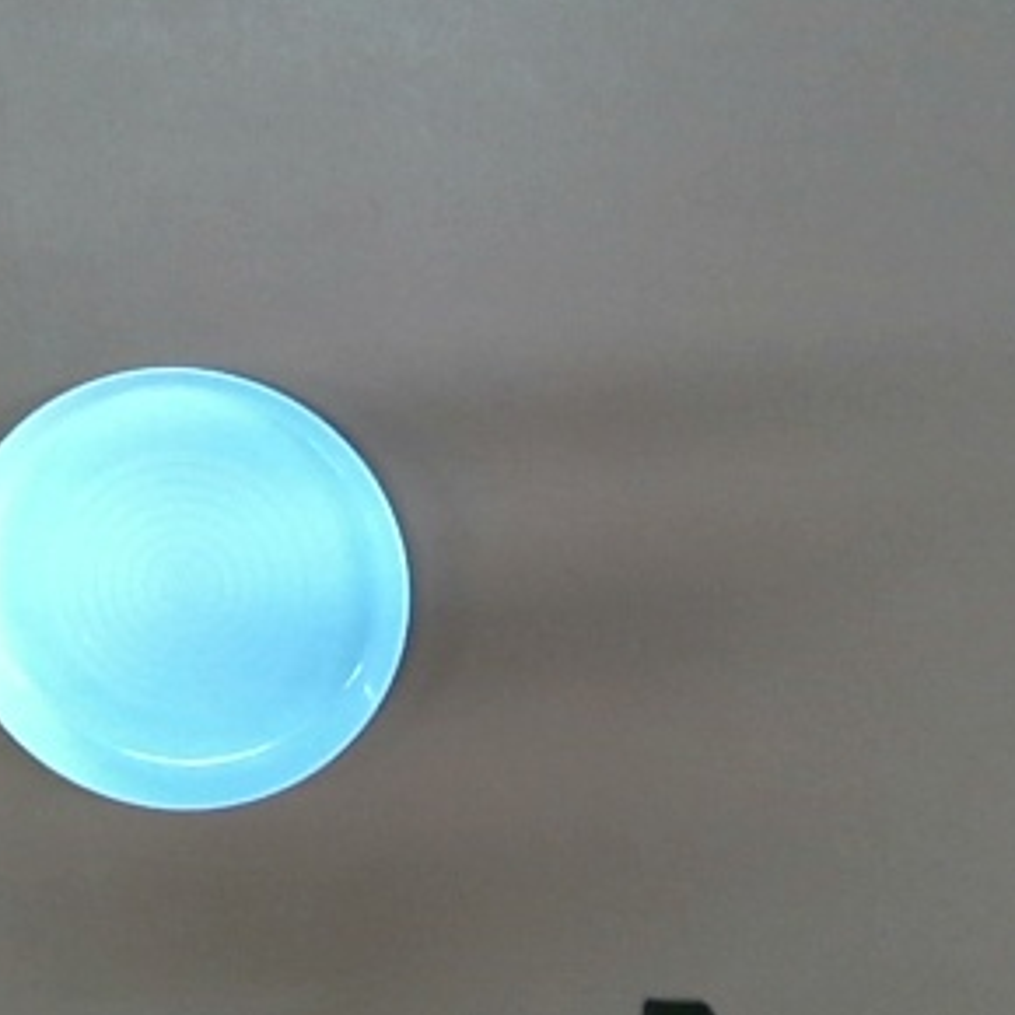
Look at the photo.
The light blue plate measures 18.6 centimetres across.
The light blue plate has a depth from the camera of 55.9 centimetres.
